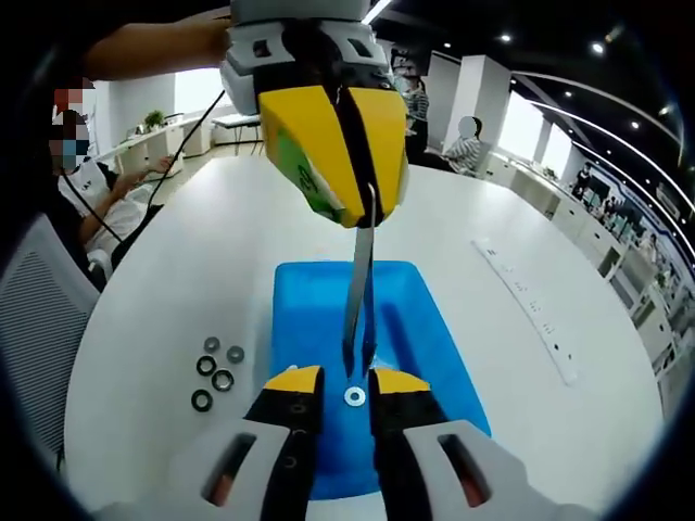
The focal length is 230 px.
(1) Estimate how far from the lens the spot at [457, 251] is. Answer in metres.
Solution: 0.333
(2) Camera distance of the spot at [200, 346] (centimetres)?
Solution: 16.3
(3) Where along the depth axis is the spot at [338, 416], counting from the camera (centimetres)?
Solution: 14.0
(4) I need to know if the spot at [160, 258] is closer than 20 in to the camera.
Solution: Yep
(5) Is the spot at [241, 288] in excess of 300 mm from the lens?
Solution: Nope
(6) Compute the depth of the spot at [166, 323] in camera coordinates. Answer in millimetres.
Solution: 169
